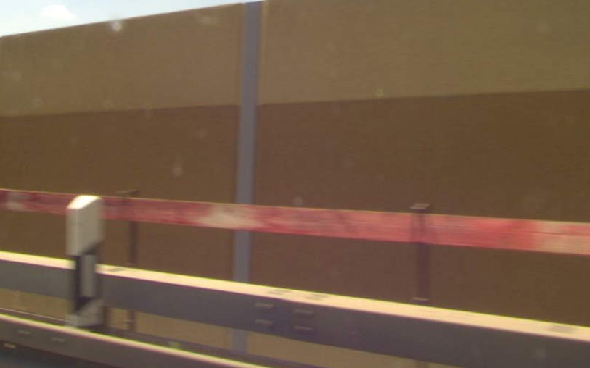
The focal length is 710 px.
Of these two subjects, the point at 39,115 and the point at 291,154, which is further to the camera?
the point at 39,115

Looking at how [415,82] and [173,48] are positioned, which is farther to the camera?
[173,48]

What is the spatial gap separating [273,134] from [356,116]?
110 cm

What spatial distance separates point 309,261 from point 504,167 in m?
2.47

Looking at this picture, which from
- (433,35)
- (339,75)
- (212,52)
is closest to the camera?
(433,35)

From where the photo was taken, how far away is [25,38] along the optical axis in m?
10.8

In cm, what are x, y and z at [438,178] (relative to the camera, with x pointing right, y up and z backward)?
(150, 5, -753)

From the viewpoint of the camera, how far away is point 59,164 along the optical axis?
10449 mm

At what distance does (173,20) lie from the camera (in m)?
9.31

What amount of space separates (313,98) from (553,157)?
2742mm

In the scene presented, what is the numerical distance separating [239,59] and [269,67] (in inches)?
19.7

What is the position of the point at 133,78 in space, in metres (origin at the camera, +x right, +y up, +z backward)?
(-2.24, 1.39, -9.68)

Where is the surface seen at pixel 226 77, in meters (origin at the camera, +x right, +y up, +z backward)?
(-0.88, 1.29, -8.91)

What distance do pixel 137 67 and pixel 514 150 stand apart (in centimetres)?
517

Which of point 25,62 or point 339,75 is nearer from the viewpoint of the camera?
point 339,75

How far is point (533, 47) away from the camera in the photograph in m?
7.03

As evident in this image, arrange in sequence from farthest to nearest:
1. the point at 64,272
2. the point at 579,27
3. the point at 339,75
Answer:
the point at 64,272
the point at 339,75
the point at 579,27

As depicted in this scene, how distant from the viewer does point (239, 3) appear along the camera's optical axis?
876 cm

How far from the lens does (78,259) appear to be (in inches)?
405

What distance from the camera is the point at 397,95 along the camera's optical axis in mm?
7737

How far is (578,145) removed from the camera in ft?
22.5

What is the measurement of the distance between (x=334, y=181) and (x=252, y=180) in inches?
45.9

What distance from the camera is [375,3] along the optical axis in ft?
25.7
